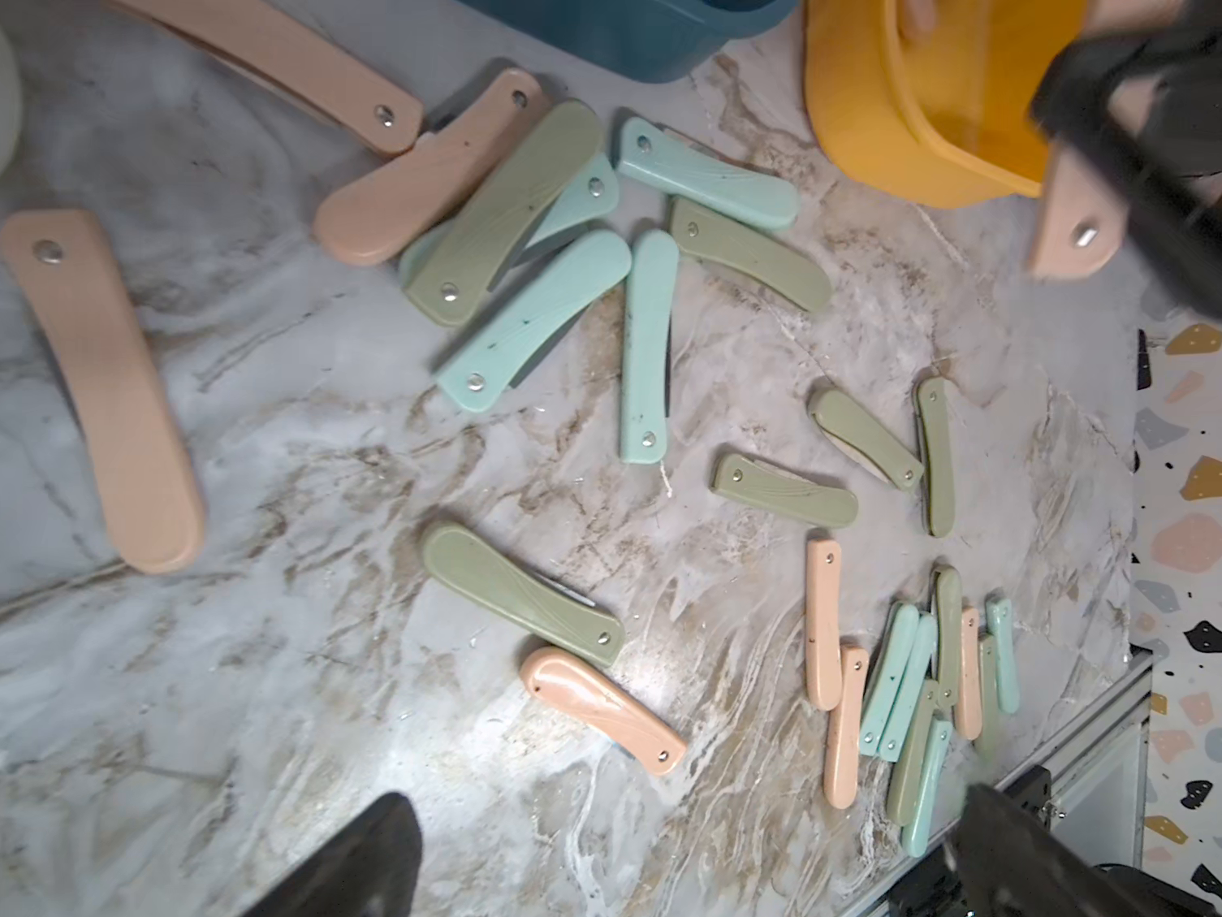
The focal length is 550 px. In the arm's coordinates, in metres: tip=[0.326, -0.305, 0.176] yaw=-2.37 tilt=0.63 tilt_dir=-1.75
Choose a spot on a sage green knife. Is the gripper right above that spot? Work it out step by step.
Sage green knife: at (462, 560)
Spot straight below the gripper: (498, 598)
Error right in the image ~ -0.013 m
Error up in the image ~ 0.017 m
Image right, in the arm's axes = (cos(yaw), sin(yaw)) = (cos(-2.37), sin(-2.37)) = (-0.717, -0.697)
Image up, in the arm's axes = (-sin(yaw), cos(yaw)) = (0.697, -0.717)
Move = error right * image right + error up * image up = -0.013 * (-0.717, -0.697) + 0.017 * (0.697, -0.717) = (0.021, -0.003) m
Goal = tip + move = (0.326, -0.305) + (0.021, -0.003) = (0.347, -0.308) m
Distance to move = sqrt(0.021**2 + (-0.003)**2) = 0.021 m
Lined up (within 0.02 m)? 0.021 >= 0.02, so no
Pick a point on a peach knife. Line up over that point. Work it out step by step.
Peach knife: at (559, 678)
Spot straight below the gripper: (498, 598)
Error right in the image ~ 0.025 m
Error up in the image ~ -0.037 m
Image right, in the arm's axes = (cos(yaw), sin(yaw)) = (cos(-2.37), sin(-2.37)) = (-0.717, -0.697)
Image up, in the arm's axes = (-sin(yaw), cos(yaw)) = (0.697, -0.717)
Move = error right * image right + error up * image up = 0.025 * (-0.717, -0.697) + (-0.037) * (0.697, -0.717) = (-0.044, 0.009) m
Goal = tip + move = (0.326, -0.305) + (-0.044, 0.009) = (0.282, -0.296) m
Distance to move = sqrt((-0.044)**2 + 0.009**2) = 0.045 m
Lined up already (within 0.02 m)? 0.045 >= 0.02, so no
